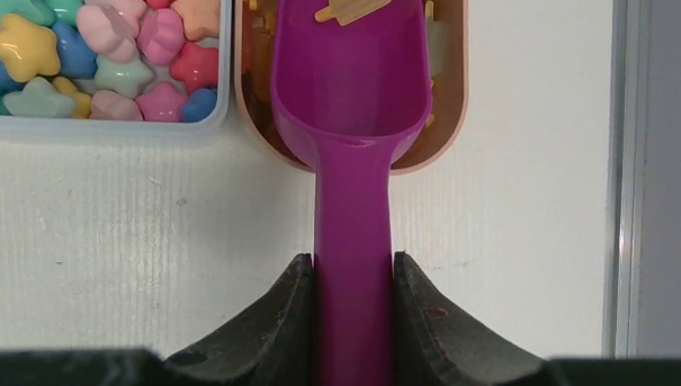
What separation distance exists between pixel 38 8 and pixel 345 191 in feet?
0.466

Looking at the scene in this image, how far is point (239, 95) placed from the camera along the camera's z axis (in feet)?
0.641

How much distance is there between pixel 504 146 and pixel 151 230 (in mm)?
189

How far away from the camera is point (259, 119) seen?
206mm

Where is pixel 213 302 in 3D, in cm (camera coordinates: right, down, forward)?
(-6.0, 5.2, 23.1)

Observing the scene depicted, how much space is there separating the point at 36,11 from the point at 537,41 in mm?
243

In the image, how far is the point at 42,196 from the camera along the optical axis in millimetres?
213

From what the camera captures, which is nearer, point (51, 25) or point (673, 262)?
point (51, 25)

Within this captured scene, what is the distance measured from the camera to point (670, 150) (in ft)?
1.037

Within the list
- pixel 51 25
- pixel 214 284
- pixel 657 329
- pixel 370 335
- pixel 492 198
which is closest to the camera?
pixel 370 335

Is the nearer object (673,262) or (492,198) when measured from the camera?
(492,198)

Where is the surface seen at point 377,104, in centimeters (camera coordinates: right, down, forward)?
(1.4, -3.4, 18.6)

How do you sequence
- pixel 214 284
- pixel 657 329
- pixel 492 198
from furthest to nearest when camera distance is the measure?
pixel 657 329
pixel 492 198
pixel 214 284

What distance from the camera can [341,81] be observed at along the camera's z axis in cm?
18.9

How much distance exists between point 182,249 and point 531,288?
0.191m

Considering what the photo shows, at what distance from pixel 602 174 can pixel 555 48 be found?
80 millimetres

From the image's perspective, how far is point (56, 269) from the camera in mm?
214

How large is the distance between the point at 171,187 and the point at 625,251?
0.285 m

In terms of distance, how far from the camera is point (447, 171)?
0.261 m

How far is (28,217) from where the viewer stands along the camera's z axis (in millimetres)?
212

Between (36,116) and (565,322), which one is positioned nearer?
(36,116)

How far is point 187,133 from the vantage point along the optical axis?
0.178m

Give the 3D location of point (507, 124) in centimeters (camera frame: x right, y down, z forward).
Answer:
(9.3, -3.8, 27.0)
